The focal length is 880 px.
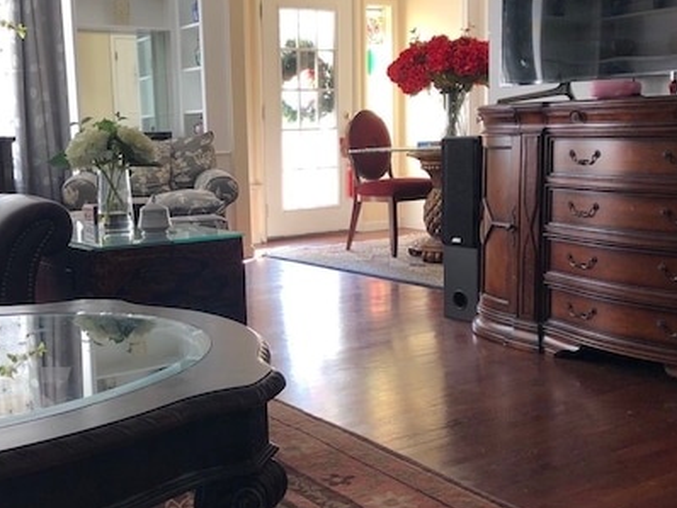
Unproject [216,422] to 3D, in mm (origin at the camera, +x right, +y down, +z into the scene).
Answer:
(-160, 222, 1143)

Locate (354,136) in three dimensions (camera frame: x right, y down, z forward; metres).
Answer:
(0.11, -0.81, 6.13)

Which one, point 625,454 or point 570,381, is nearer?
point 625,454

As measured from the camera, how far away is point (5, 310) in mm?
1842

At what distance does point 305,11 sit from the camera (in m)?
7.11

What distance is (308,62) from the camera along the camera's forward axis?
7.18 meters

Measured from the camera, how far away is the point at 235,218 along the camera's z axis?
20.2 feet

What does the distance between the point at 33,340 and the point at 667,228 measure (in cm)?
215

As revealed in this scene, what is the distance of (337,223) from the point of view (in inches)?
297

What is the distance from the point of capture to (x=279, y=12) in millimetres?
6980

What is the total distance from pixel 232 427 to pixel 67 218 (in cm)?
173

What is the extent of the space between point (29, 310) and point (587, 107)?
208 cm

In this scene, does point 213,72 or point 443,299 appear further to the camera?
point 213,72

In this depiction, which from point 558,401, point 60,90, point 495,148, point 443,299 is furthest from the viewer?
point 60,90

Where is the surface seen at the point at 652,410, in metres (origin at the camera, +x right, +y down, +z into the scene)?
(0.94, 0.47, 2.75)

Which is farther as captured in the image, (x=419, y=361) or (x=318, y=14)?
(x=318, y=14)

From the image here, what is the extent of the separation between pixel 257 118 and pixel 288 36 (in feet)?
2.33

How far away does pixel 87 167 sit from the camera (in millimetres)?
3104

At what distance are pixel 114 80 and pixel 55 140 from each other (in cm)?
75

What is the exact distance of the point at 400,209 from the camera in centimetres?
771

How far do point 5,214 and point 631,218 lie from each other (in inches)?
81.0

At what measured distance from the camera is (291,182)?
725cm

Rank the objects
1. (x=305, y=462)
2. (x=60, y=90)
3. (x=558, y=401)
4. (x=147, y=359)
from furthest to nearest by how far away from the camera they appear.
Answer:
1. (x=60, y=90)
2. (x=558, y=401)
3. (x=305, y=462)
4. (x=147, y=359)
